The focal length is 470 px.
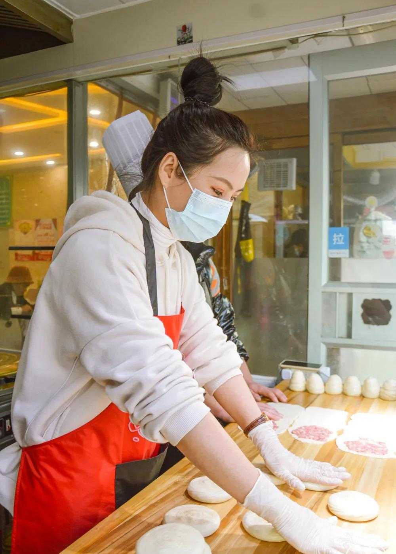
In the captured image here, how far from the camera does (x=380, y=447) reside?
5.06ft

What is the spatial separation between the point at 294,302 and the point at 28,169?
181 cm

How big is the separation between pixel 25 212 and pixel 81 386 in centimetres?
213

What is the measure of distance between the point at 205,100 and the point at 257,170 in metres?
1.46

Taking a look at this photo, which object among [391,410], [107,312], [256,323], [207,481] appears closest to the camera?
[107,312]

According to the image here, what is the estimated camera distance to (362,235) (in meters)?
2.42

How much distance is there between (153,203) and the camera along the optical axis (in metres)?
1.29

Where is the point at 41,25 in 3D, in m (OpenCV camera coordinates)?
(-0.76, -1.22, 2.30)

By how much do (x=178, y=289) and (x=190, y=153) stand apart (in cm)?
40

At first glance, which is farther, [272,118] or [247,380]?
[272,118]

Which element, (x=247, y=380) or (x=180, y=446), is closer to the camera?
(x=180, y=446)

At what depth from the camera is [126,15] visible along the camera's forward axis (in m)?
2.40

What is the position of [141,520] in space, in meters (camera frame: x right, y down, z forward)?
(-0.13, 0.57, 1.11)

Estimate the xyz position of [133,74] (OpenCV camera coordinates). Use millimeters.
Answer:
(-351, -1104, 2578)

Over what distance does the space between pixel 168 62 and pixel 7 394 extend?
179cm

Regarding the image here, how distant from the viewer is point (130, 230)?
1.17 meters

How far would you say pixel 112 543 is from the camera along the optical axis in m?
1.02

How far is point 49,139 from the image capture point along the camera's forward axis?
287 centimetres

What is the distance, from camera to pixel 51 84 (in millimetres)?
2770

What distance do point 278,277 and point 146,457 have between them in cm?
159

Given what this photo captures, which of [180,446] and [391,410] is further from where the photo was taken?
[391,410]

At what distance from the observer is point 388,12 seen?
6.25 feet

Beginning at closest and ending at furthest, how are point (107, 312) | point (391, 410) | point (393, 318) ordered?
1. point (107, 312)
2. point (391, 410)
3. point (393, 318)
